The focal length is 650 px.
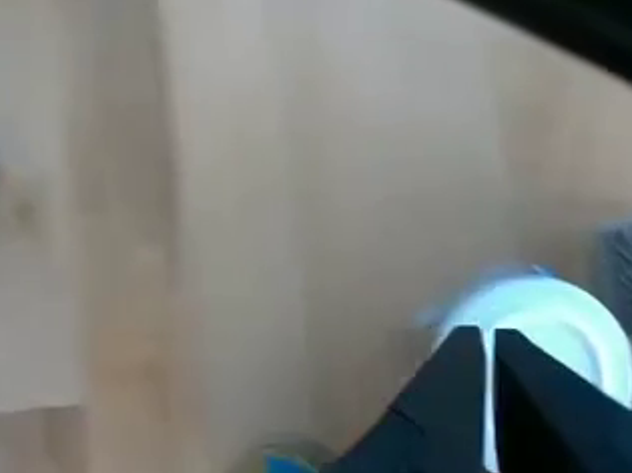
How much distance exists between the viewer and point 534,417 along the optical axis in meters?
0.073

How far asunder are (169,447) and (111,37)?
7.37 inches

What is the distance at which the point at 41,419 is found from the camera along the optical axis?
1.014 ft

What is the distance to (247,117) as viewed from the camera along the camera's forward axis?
10.19 inches

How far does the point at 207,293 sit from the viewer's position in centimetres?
25.6

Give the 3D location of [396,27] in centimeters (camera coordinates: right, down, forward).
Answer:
(3.2, -8.2, 25.3)

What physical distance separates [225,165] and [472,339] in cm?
17.7

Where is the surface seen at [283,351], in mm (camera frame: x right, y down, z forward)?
(-11, 44, 250)

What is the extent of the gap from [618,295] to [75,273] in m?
0.232

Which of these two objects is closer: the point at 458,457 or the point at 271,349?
the point at 458,457

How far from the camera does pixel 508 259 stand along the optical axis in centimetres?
24.1

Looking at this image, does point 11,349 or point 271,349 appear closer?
point 271,349

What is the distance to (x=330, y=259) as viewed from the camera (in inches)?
9.86

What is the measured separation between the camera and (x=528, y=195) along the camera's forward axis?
241 mm

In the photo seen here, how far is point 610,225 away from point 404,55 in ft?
0.336

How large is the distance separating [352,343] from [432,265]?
0.139 ft

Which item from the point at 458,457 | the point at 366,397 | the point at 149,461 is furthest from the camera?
the point at 149,461

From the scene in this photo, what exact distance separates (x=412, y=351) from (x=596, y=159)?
0.103 meters

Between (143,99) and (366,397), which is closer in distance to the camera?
(366,397)

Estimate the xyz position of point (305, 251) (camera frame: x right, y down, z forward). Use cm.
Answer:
(-0.3, 0.6, 25.2)

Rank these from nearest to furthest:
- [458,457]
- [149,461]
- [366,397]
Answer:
[458,457], [366,397], [149,461]

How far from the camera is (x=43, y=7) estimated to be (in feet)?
1.050

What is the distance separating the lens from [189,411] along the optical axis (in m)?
0.300
